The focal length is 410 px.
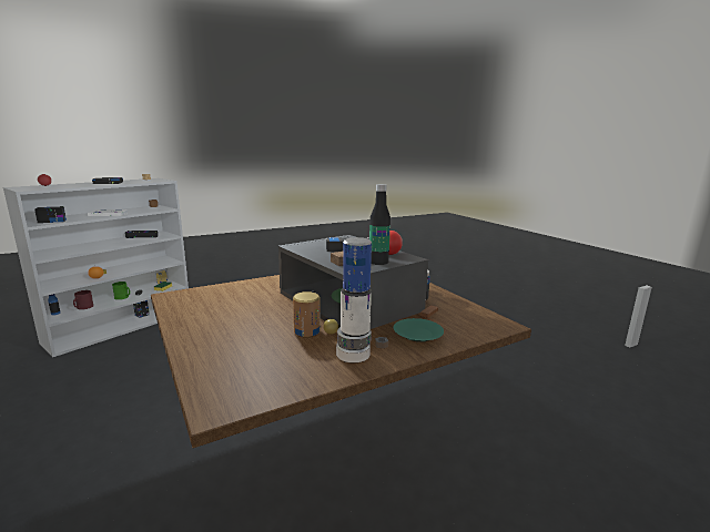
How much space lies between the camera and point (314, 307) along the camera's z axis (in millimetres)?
1122

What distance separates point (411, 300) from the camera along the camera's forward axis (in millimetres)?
1279

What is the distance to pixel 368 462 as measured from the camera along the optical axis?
166.4 cm

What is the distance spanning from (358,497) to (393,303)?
788 mm

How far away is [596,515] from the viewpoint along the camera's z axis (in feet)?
4.75

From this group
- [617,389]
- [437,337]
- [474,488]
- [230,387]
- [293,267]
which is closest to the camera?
[230,387]

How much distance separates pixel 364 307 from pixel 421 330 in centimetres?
27.9

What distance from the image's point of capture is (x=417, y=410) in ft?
6.53

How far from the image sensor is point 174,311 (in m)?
1.29

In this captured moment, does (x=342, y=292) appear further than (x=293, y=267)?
No

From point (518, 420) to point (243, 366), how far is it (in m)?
1.48

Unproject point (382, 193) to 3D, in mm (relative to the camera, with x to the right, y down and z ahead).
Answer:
(77, -207, 1173)

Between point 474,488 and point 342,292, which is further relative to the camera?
point 474,488

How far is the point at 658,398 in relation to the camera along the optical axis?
212.0 centimetres

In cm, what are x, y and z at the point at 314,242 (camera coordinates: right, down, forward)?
(-14.4, -8.5, 146.9)

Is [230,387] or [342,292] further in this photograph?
[342,292]

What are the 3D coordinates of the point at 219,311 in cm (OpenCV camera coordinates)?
(-42.7, 14.5, 129.8)

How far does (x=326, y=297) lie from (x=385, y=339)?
1.128 ft

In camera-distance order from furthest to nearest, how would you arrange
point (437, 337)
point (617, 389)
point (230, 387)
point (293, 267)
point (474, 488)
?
point (617, 389), point (474, 488), point (293, 267), point (437, 337), point (230, 387)

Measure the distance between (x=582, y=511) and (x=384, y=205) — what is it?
1301 millimetres

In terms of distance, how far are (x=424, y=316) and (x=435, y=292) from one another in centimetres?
23.8

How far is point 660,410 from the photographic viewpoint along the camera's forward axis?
2024 millimetres

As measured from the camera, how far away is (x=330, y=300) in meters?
1.36
